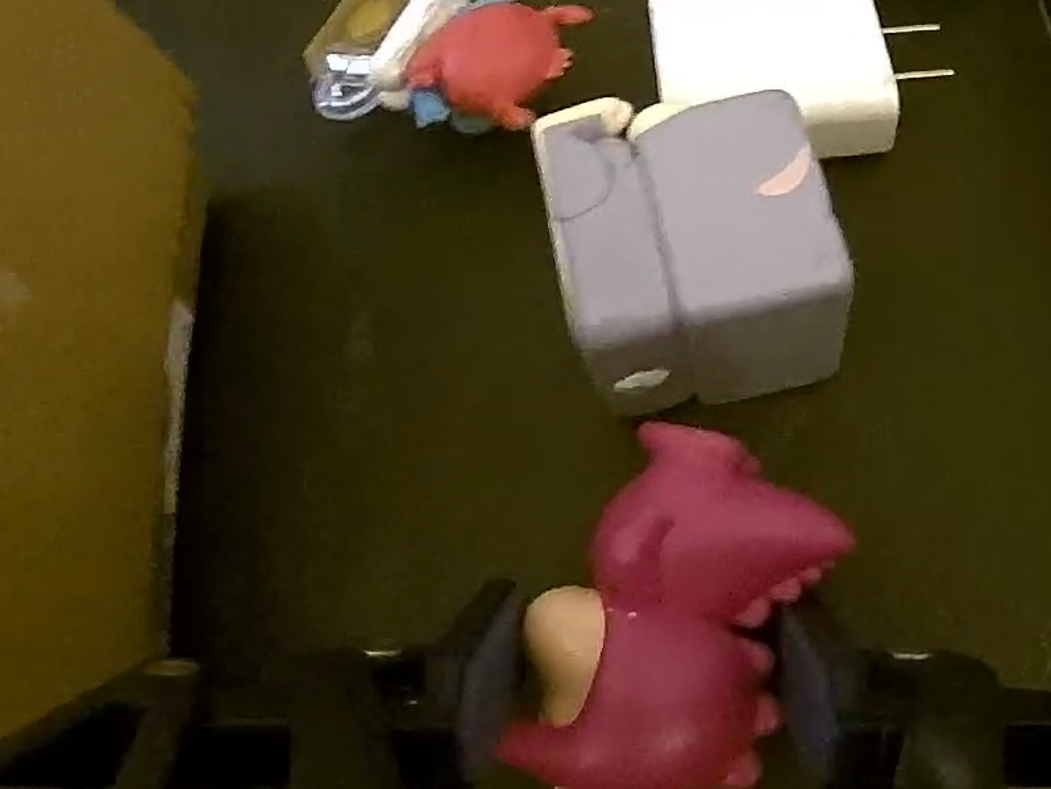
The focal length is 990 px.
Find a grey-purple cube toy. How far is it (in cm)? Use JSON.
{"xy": [705, 277], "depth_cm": 14.2}
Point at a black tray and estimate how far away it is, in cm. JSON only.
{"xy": [1042, 436], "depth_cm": 16.6}
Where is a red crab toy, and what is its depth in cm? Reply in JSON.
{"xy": [501, 50], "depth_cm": 18.3}
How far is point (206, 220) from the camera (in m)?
0.205
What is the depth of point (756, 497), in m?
0.125
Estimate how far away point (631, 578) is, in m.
0.122
